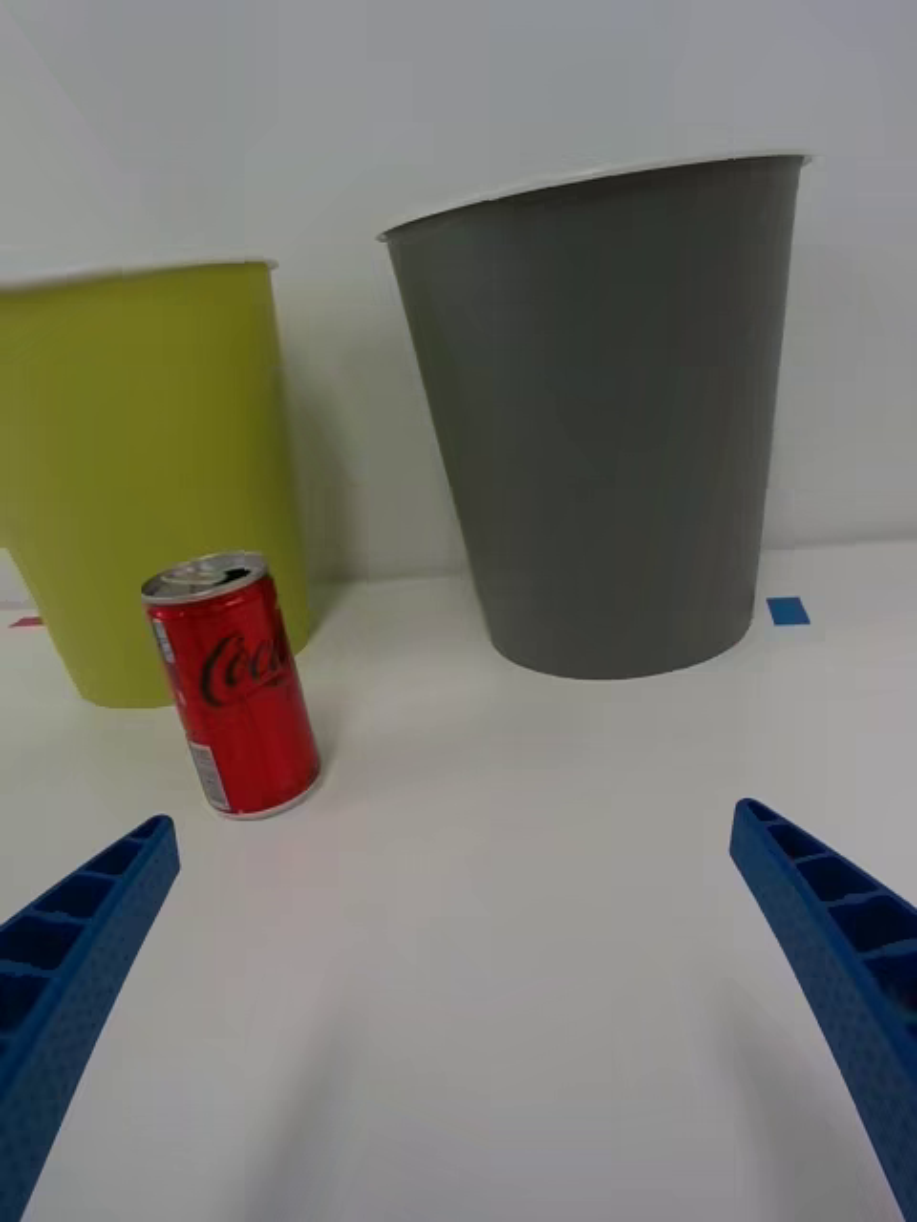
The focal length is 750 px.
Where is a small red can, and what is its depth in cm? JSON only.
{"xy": [235, 686], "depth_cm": 29.6}
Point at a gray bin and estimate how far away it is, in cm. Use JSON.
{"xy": [602, 413], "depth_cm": 33.2}
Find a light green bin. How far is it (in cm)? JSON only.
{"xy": [144, 459], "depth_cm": 38.0}
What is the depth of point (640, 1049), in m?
0.202
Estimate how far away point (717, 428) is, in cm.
34.3
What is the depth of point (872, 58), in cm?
40.7
